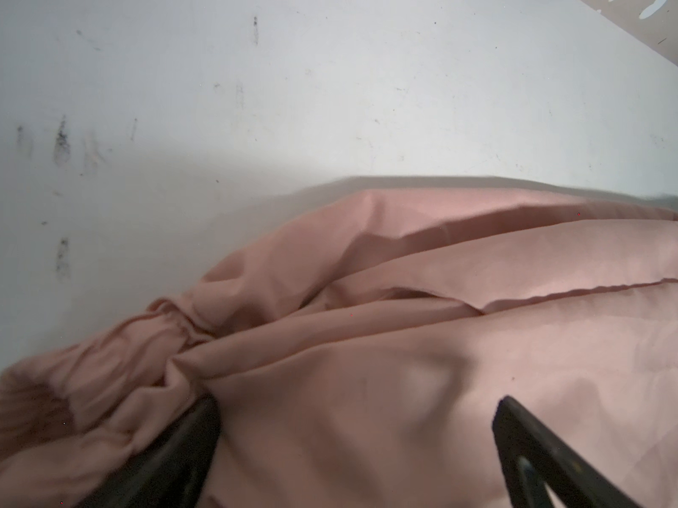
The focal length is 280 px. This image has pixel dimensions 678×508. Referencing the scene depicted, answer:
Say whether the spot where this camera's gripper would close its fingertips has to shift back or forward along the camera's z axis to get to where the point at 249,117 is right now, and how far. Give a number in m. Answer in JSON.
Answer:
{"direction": "forward", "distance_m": 0.027}

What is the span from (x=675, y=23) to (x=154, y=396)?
1.892 feet

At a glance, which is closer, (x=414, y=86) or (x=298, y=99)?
(x=298, y=99)

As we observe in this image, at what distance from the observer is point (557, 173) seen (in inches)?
7.83

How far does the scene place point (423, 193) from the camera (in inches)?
5.57

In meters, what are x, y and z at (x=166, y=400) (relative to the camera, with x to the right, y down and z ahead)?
(-0.051, 0.041, 0.090)

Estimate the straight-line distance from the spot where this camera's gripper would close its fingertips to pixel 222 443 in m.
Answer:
0.044

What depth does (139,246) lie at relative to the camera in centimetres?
10.2

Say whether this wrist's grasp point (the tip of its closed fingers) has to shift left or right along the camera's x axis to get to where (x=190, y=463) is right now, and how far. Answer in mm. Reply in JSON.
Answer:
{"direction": "left", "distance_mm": 46}

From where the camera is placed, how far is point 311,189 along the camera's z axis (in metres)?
0.127

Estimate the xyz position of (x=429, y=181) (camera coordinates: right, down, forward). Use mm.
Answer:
(49, -37, 151)

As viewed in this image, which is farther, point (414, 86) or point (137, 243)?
point (414, 86)

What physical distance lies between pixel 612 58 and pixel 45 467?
0.465 meters

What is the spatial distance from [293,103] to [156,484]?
0.131 m

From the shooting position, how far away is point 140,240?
10.3 centimetres

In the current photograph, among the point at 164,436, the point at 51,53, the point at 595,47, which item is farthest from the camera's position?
the point at 595,47

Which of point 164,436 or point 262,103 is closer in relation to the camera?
point 164,436

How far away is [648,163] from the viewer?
26.4cm

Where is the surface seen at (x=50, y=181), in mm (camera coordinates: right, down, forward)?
(-92, -22, 96)

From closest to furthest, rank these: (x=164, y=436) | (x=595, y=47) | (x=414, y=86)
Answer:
(x=164, y=436) < (x=414, y=86) < (x=595, y=47)

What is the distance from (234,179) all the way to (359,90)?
0.077 metres

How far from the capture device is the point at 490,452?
13.3 cm

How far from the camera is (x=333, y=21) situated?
14.5 cm

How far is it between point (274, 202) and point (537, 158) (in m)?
0.186

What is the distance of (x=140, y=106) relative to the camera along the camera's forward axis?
0.108m

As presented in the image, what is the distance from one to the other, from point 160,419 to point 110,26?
12.9 cm

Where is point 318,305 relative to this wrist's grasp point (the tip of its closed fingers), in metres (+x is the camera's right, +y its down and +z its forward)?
(-0.013, -0.029, 0.022)
